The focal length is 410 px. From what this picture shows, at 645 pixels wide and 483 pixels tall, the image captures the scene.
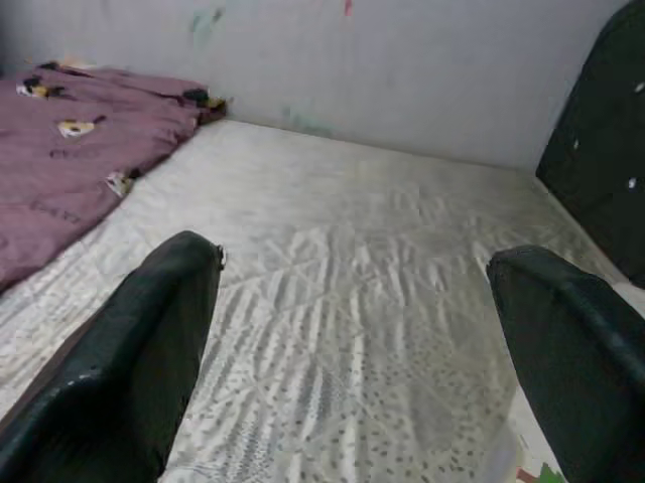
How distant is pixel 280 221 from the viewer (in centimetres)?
87.8

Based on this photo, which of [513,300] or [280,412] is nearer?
[513,300]

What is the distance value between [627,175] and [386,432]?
0.839 m

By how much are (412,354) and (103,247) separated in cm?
55.5

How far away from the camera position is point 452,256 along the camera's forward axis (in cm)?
87.0

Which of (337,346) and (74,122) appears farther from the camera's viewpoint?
(74,122)

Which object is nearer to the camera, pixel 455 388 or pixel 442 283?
pixel 455 388

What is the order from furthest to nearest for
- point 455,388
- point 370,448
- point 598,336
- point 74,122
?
point 74,122, point 455,388, point 370,448, point 598,336

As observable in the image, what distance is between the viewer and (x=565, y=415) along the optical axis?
0.075 metres

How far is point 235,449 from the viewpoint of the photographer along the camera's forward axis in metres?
0.458

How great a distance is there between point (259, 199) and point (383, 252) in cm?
31.1

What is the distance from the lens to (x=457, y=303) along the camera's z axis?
0.741m

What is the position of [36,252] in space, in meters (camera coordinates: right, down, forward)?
(-0.465, 0.024, 0.663)

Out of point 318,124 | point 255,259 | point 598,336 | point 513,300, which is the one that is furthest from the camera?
point 318,124

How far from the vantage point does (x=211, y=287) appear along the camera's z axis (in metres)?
0.093

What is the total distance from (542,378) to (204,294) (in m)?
0.071

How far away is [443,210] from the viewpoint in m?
1.037

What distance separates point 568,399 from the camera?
73 mm

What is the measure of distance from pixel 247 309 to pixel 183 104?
2.744 ft

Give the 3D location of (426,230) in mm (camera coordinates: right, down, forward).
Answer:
(236, -14, 942)

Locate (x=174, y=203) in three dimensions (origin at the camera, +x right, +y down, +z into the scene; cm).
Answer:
(-31.7, -7.1, 87.3)

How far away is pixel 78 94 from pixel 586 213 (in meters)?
1.443

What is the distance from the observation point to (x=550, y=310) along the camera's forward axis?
78mm
